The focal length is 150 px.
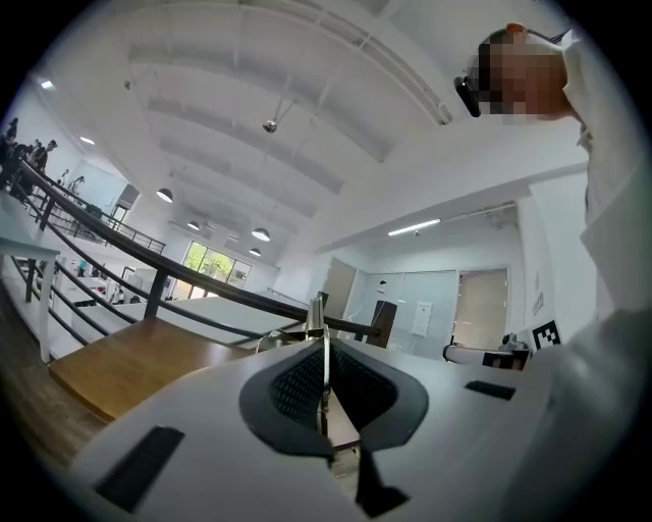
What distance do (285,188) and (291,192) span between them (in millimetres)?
217

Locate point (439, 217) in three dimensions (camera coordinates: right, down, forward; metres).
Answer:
(1.172, -0.465, 1.341)

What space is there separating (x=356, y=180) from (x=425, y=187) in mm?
1956

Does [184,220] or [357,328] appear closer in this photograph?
[357,328]

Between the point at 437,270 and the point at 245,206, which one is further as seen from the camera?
the point at 245,206

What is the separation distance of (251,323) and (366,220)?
2.353 meters

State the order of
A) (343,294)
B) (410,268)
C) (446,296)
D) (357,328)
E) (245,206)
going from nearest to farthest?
1. (357,328)
2. (446,296)
3. (410,268)
4. (343,294)
5. (245,206)

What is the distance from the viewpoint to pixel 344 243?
8.888 ft

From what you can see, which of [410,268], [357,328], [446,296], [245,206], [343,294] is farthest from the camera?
[245,206]

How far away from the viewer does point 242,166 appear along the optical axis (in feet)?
11.931

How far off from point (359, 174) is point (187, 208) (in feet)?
24.630

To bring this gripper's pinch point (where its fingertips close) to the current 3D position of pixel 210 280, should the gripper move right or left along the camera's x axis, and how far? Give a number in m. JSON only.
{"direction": "left", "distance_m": 0.656}

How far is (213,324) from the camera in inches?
29.35

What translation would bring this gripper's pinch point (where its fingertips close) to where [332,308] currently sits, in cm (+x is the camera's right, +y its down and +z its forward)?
(18.4, 118.7, 397.1)

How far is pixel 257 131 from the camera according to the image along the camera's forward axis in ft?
8.394

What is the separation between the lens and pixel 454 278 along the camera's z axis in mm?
2488

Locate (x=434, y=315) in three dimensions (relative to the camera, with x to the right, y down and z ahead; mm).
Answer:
(2158, 1047, 2598)

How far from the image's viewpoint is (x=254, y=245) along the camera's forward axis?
6.748 meters

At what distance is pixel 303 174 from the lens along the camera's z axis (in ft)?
11.554

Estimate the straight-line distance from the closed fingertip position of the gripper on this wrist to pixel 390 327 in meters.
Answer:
1.509

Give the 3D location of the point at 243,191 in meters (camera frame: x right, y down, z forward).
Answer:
(-2.699, -2.378, 4.490)

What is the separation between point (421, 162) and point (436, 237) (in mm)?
2139

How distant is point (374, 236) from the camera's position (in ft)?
7.031

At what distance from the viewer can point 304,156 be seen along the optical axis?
304.7 cm

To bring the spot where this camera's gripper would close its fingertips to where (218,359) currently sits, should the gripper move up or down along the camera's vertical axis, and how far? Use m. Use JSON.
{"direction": "down", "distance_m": 0.353}

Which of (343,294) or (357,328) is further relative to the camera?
(343,294)

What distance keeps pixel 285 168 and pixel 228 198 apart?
117.79 inches
